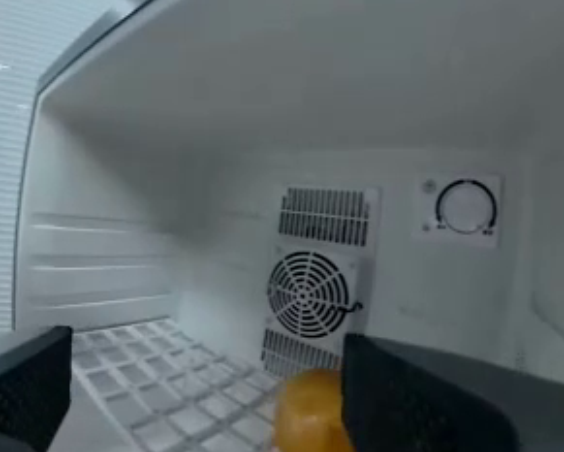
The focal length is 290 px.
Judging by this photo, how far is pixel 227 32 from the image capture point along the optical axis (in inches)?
4.19

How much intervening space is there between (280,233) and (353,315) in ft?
0.347

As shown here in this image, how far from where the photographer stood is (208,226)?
354mm

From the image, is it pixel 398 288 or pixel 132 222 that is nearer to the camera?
pixel 398 288

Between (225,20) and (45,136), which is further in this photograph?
(45,136)

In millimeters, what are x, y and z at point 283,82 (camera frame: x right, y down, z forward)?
(3, -77, 149)

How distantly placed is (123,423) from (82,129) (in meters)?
0.255

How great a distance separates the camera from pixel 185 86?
0.160 m

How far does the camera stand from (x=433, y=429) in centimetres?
5.5

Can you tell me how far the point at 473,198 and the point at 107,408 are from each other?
309 mm

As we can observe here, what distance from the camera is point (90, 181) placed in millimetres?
244

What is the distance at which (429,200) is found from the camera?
0.234m

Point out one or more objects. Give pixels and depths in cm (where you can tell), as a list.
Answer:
- white wire shelf (169, 419)
- fan grille (309, 290): 27.1 cm

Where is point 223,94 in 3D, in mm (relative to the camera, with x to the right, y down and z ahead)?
(-34, -82, 169)

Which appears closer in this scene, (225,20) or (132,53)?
(225,20)

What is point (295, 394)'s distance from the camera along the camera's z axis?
16.4cm

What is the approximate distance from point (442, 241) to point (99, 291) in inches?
12.79

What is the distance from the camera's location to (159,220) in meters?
0.325
